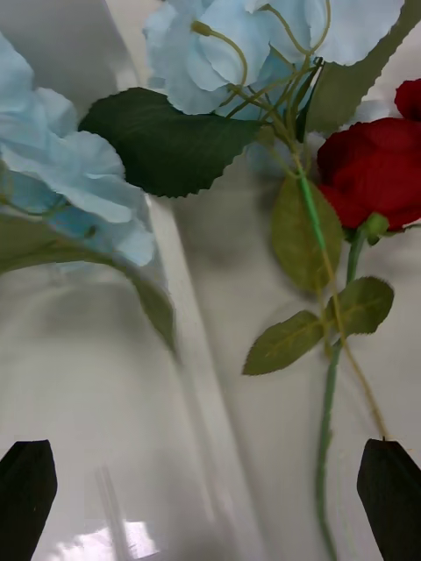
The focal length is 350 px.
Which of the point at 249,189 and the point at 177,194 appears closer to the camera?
the point at 177,194

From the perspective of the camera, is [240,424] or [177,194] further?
[240,424]

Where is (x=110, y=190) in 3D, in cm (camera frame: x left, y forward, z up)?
(4.9, 17.1, 4.5)

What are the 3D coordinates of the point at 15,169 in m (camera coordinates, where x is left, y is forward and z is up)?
(0.085, 0.151, 0.049)

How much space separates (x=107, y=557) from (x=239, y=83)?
249 mm

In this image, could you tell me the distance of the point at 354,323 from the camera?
0.719 ft

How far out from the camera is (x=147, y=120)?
16.2 cm

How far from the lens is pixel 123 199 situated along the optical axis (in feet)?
0.575

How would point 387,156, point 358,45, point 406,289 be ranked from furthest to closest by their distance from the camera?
1. point 406,289
2. point 387,156
3. point 358,45

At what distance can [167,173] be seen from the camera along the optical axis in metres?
0.161

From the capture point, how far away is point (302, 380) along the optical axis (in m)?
0.228

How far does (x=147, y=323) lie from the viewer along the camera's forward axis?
20.6 cm

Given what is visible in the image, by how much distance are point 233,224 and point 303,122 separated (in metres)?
0.076

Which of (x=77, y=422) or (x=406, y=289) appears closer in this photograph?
(x=77, y=422)

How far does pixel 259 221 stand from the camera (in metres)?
0.237

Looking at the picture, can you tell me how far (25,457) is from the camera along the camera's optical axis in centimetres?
8.8

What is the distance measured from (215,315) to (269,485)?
112mm

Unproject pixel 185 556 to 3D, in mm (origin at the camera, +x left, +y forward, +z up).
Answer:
(13, 191, -155)

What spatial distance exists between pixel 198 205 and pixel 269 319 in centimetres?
9.0

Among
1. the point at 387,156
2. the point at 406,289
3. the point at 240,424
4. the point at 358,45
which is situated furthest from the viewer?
the point at 406,289

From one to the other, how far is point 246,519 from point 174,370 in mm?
85

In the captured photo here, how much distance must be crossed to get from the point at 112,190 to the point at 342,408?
200mm

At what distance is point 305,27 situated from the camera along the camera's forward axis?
0.145 m
